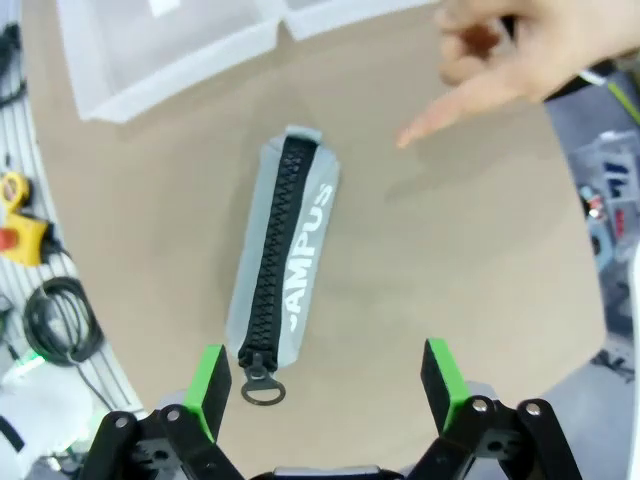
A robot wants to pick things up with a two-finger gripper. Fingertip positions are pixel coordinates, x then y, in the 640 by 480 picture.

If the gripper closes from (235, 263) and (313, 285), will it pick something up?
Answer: Yes

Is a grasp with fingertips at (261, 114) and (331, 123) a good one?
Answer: No

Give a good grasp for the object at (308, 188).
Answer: [[229, 280], [310, 323]]

